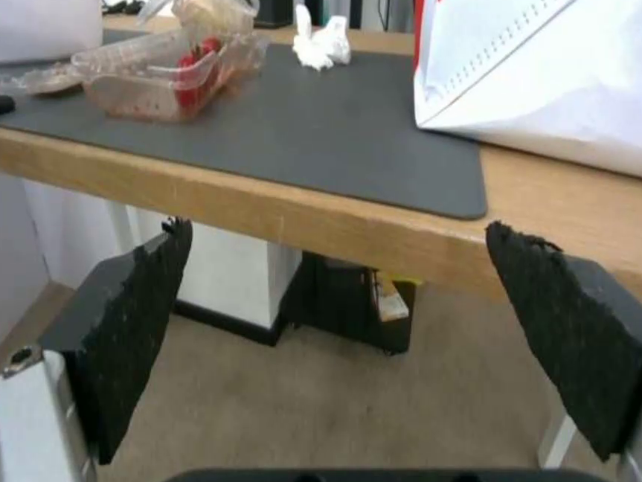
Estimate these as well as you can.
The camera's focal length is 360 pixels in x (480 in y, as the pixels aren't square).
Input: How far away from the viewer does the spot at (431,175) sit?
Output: 21.4 cm.
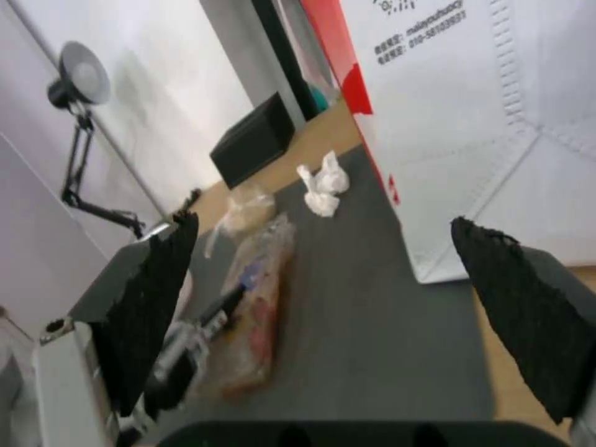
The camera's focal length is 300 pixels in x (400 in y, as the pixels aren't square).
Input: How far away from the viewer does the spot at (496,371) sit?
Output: 20.7 cm.
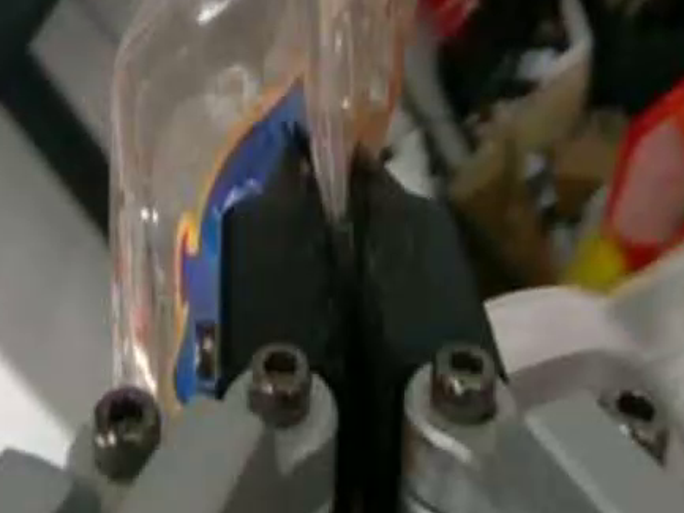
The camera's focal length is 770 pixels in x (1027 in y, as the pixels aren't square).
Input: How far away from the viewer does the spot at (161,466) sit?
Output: 7.6 cm.
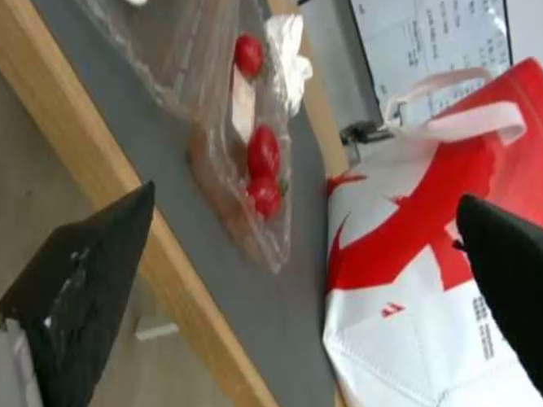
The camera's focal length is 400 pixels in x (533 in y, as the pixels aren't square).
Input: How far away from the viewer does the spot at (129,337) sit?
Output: 123.5 cm.
